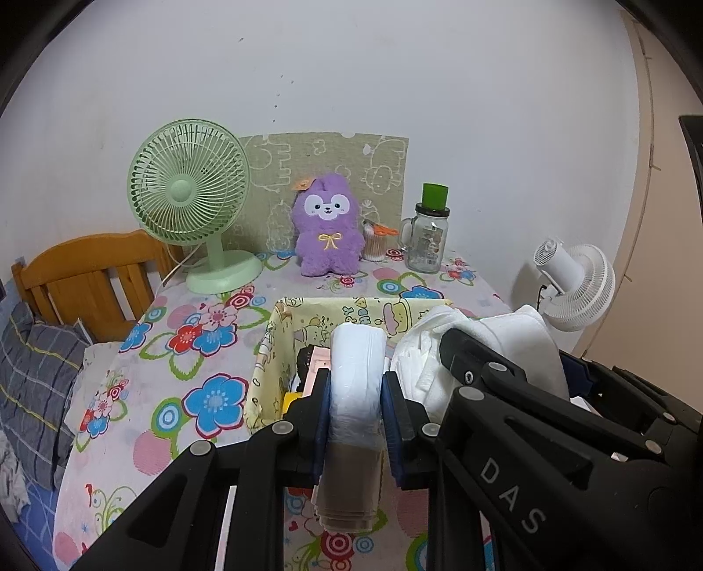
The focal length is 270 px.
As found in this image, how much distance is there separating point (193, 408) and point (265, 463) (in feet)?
0.883

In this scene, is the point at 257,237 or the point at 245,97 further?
the point at 257,237

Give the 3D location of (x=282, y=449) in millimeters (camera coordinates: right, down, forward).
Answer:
(-21, 42, 70)

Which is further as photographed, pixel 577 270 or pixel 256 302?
pixel 577 270

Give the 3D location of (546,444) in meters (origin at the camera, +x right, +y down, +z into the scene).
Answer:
(0.044, 0.032, 0.044)

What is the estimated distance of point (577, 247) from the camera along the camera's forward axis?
2.041 feet

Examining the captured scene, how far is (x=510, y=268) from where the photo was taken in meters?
0.763

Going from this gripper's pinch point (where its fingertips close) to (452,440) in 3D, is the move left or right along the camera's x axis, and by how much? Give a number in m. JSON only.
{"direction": "right", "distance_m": 0.027}

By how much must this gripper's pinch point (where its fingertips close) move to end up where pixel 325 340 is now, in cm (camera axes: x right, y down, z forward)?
(-3.2, 0.3, 17.4)

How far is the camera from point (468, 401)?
0.207ft

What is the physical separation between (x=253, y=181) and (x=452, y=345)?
580mm

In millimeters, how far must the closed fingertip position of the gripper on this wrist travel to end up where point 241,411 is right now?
205

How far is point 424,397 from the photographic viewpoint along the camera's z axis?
0.386 ft

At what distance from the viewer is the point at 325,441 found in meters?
0.088

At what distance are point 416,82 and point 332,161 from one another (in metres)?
0.280

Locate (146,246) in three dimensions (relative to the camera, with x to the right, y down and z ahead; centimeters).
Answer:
(-51.6, -15.0, 51.4)

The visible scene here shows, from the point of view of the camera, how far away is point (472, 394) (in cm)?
6.7

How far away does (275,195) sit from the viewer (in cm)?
55.9

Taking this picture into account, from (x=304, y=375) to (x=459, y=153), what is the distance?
0.616 metres

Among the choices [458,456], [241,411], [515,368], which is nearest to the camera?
[458,456]

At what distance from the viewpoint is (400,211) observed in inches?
24.51

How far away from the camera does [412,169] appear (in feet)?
1.860

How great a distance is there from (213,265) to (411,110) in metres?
0.548

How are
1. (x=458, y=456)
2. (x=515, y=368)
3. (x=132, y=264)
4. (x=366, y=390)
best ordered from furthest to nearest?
1. (x=132, y=264)
2. (x=366, y=390)
3. (x=515, y=368)
4. (x=458, y=456)

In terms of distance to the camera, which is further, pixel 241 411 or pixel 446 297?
pixel 446 297

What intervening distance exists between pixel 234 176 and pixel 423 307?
332 millimetres

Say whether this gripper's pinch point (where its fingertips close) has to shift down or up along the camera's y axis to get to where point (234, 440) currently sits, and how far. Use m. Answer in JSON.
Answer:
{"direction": "down", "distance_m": 0.104}
